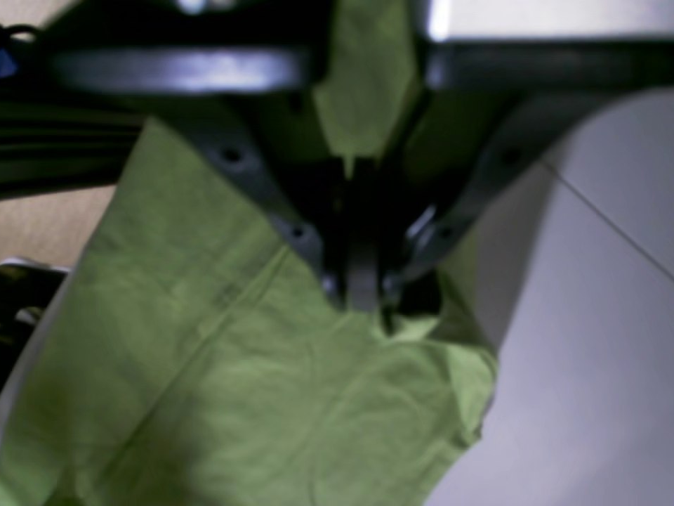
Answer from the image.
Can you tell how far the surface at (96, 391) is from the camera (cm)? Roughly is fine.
Roughly 25 cm.
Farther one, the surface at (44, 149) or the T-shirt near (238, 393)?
The surface at (44, 149).
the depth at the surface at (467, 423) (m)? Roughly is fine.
0.22 m.
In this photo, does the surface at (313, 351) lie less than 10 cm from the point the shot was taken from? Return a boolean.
false
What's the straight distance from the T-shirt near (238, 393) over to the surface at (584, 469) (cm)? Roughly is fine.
Best guess: 22 cm.
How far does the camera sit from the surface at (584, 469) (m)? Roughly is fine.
It's 0.22 m away.
